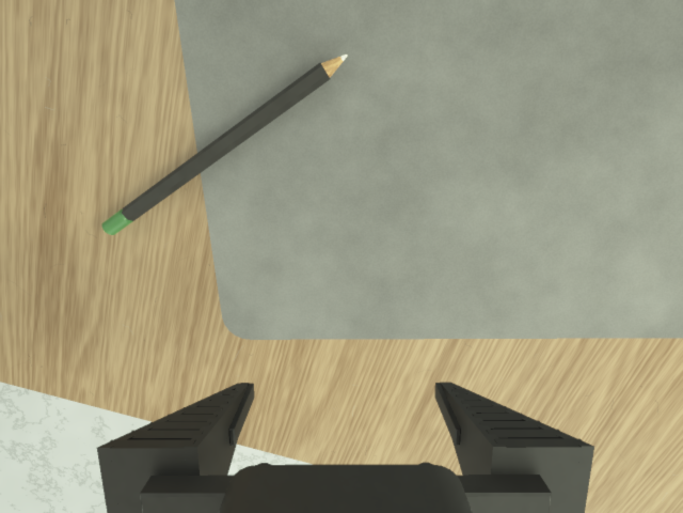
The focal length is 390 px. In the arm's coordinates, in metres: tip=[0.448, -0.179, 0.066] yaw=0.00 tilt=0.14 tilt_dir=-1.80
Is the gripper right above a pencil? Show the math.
Pencil: at (224, 144)
Spot straight below the gripper: (348, 294)
Offset right in the image ≈ -0.055 m
Offset up in the image ≈ 0.077 m
Image right, in the arm's axes = (cos(yaw), sin(yaw)) = (cos(0.00), sin(0.00)) = (1.000, 0.000)
Image up, in the arm's axes = (-sin(yaw), cos(yaw)) = (0.000, 1.000)
Move = offset right · image right + offset up · image up = -0.055 · (1.000, 0.000) + 0.077 · (0.000, 1.000) = (-0.055, 0.077) m
Target = tip + move = (0.448, -0.179) + (-0.055, 0.077) = (0.393, -0.102) m
Distance to move = √((-0.055)² + 0.077²) = 0.095 m
Lined up (within 0.02 m)? 0.095 ≥ 0.02, so no
